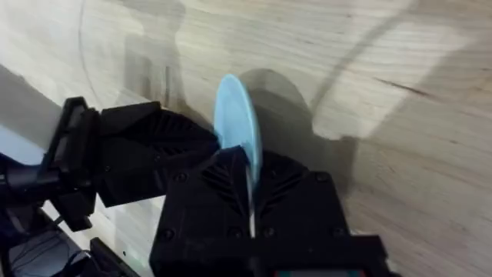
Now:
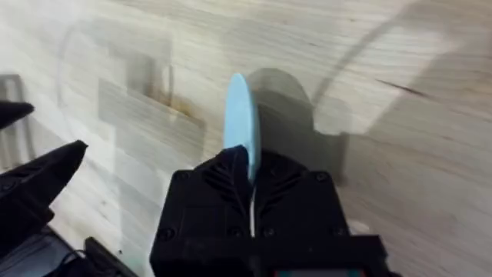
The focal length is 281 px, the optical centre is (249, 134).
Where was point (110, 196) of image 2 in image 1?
hidden
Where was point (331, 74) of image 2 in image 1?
[331, 74]
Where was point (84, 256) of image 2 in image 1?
[90, 256]
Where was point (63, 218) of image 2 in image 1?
hidden
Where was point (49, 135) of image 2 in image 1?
hidden
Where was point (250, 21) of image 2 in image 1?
[246, 19]
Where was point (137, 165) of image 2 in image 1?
hidden
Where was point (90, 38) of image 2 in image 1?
[88, 38]
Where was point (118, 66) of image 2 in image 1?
[115, 67]
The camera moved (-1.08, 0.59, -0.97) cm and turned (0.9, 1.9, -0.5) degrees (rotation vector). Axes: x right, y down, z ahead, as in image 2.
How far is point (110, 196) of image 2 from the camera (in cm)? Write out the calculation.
Match in image 1: hidden, so can't triangulate
Depth by eye ≈ 42.5 cm
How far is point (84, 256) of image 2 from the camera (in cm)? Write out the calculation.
Match in image 1: (90, 256)
Lens distortion: small
With the camera's turn undone = (90, 256) rotated by (-0.9, -1.9, 0.5) degrees = (75, 262)
Disparity in x = 75 − 84 = -9 px, too small to triangulate
Depth by eye ≈ 49.4 cm
